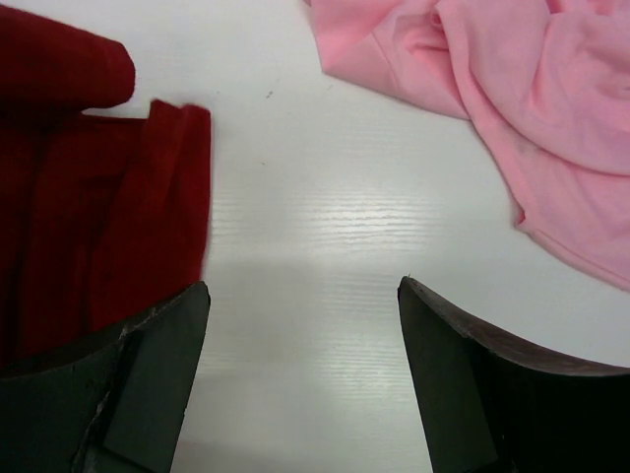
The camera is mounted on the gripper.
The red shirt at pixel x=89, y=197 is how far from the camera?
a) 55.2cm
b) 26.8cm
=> b
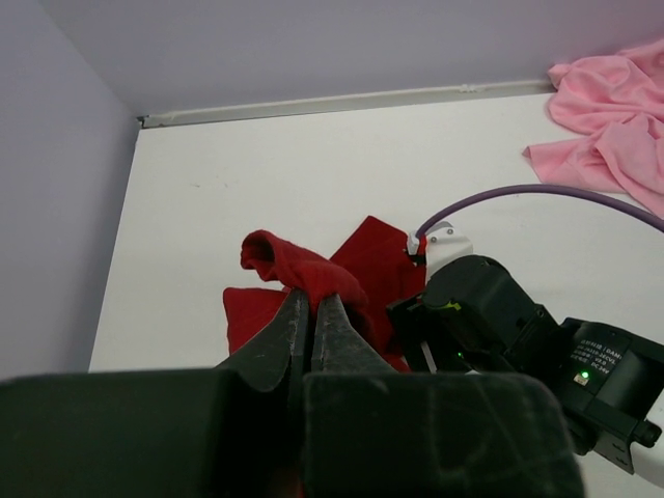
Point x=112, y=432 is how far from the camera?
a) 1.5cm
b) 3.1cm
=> b
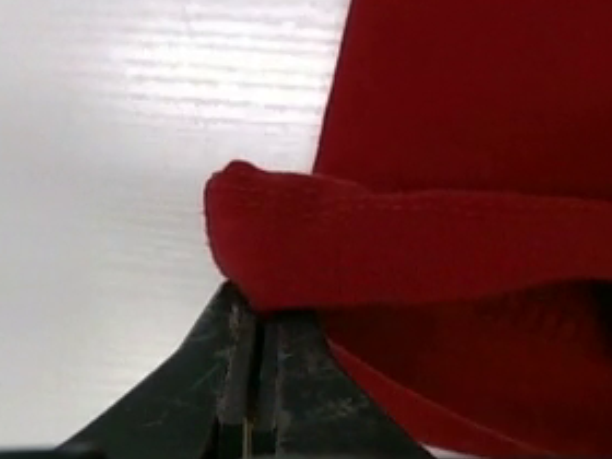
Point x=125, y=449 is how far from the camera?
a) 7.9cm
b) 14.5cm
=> a
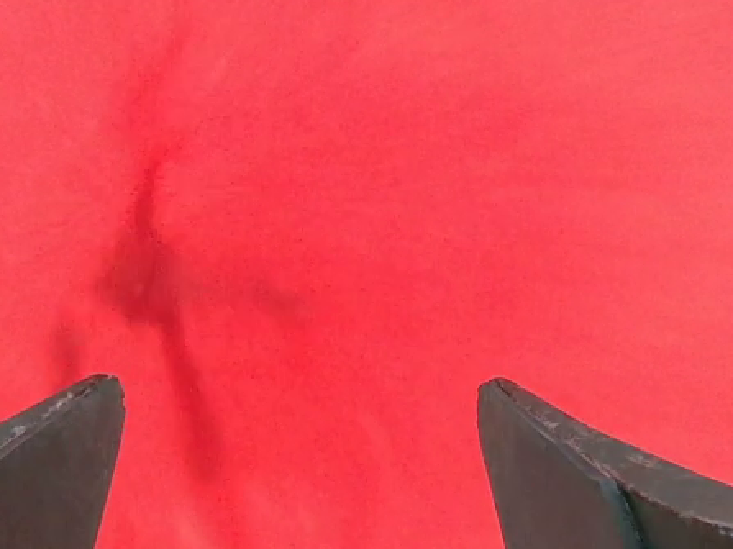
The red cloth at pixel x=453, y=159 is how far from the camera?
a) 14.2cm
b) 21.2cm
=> b
